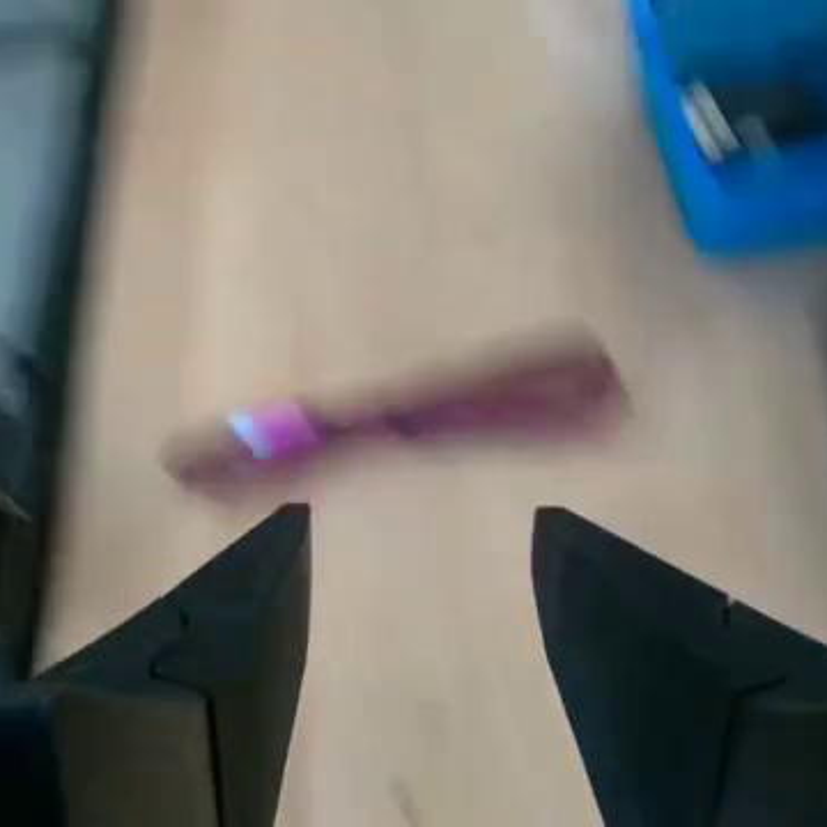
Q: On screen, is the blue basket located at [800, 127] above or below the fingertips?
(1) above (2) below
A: (1)
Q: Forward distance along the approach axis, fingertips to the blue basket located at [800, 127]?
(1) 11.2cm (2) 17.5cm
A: (2)
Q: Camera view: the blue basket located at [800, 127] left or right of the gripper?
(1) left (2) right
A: (2)
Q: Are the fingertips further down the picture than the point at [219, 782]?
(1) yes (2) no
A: (2)
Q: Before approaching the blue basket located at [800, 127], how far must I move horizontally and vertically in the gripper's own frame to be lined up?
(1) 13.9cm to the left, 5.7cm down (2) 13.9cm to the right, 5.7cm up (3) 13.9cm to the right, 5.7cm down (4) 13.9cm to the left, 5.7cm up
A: (2)
